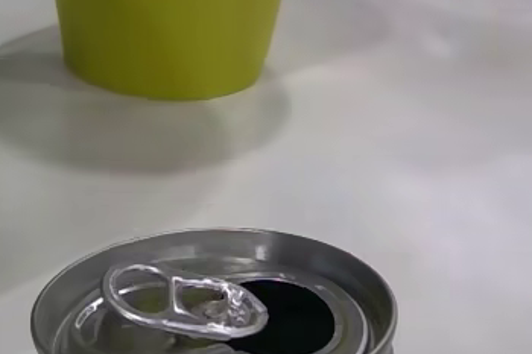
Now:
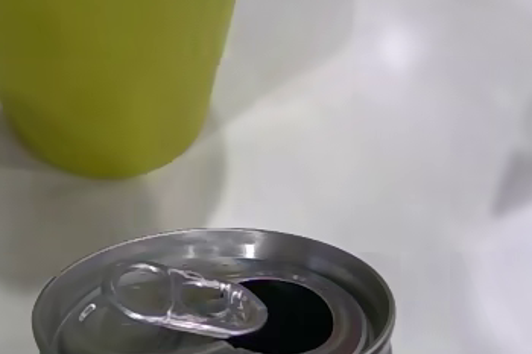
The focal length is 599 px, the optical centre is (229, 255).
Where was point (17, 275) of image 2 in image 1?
[68, 158]
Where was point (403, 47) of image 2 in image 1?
[442, 48]
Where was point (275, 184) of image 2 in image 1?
[342, 117]
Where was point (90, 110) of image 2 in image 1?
out of view
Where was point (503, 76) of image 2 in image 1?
out of view
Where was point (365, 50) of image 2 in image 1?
[407, 47]
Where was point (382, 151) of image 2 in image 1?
[443, 104]
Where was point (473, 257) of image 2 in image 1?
out of view
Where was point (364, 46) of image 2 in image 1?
[405, 44]
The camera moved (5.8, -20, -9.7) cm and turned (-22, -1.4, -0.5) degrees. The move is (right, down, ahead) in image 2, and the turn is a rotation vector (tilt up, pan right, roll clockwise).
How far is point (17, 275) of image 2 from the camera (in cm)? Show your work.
Match in image 1: (68, 158)
Lens distortion: small
Corrected for the turn = (68, 158) rotated by (22, 1.4, 0.5) degrees = (62, -108)
Disparity in y = -108 - 275 = -383 px
Pixels from centre = -108 - 255 = -363 px
Depth = (focal length * move down - pixels from centre * move ahead) / disparity = (599 * (-20) - (-363) * (-9.7)) / (-383) = (-11980 - 3521.1) / (-383) = -15501.1 / (-383) = 40.5 cm
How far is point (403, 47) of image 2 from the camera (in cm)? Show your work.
Match in image 1: (442, 48)
Lens distortion: small
Corrected for the turn = (442, 48) rotated by (22, 1.4, 0.5) degrees = (519, -269)
Disparity in y = -269 - 47 = -316 px
Pixels from centre = -269 - 255 = -524 px
Depth = (focal length * move down - pixels from centre * move ahead) / disparity = (599 * (-20) - (-524) * (-9.7)) / (-316) = (-11980 - 5082.8) / (-316) = -17062.8 / (-316) = 54.0 cm
